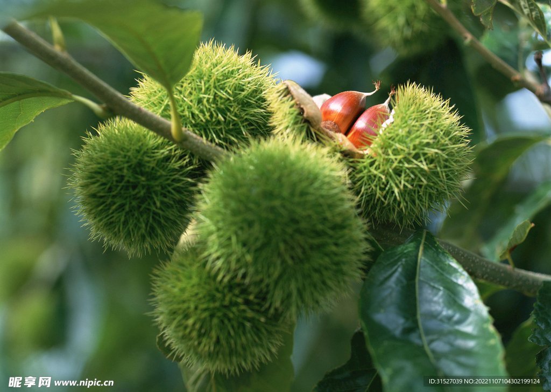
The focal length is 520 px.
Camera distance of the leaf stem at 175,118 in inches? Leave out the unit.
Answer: 8.1
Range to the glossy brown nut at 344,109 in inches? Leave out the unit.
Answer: 10.0
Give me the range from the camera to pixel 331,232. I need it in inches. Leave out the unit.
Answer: 7.5
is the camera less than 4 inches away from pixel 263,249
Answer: no
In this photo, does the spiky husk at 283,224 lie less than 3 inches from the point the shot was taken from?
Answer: no
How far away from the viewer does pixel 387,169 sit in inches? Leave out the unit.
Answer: 8.5
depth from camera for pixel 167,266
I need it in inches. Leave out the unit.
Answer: 8.5
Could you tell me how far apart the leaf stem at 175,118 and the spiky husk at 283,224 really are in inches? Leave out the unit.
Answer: 2.4
